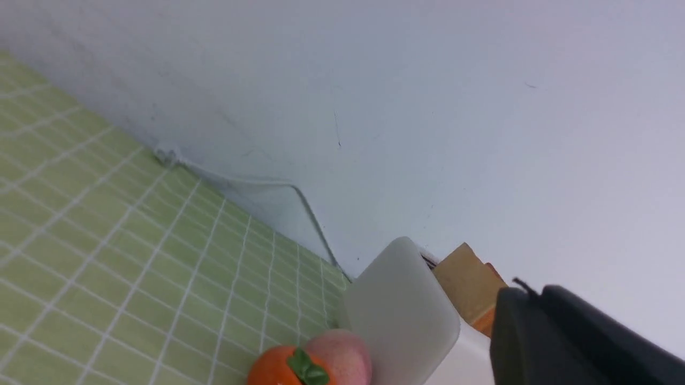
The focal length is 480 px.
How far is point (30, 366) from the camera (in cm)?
32.3
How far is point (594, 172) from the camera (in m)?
0.79
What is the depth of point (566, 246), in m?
0.83
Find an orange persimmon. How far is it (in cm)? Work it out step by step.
Pixel: (286, 367)
Opposite edges: (252, 365), (326, 365)
Span in pixels = 326 - 252 = 74 px
Actual span ≈ 6.6 cm
Distance = focal length * actual span / span in pixels = 480 * 6.6 / 74 = 42.8 cm
